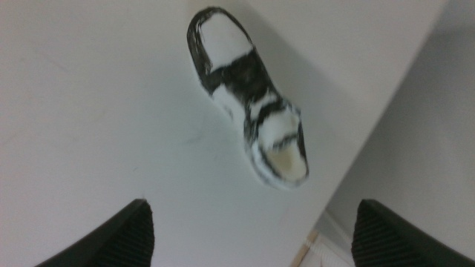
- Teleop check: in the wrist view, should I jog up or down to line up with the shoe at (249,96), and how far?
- up by 1.3cm
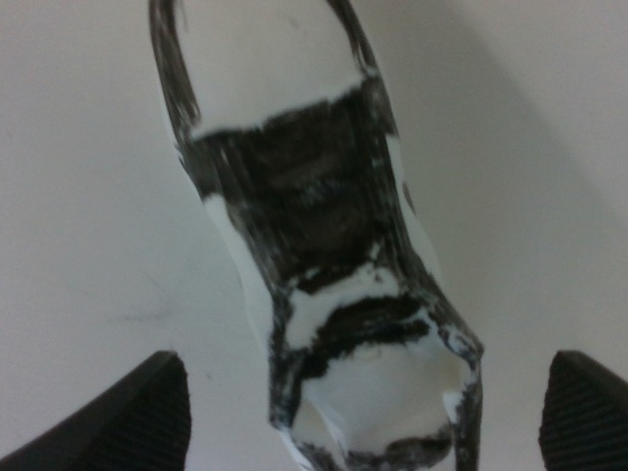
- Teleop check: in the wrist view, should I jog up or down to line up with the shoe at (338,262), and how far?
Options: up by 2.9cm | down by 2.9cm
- up by 2.9cm
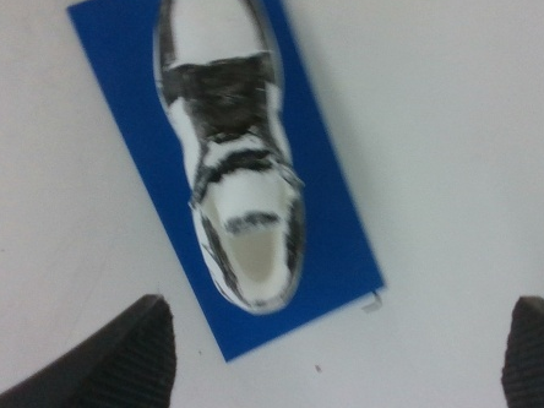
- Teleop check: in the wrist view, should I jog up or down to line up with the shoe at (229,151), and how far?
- up by 1.3cm
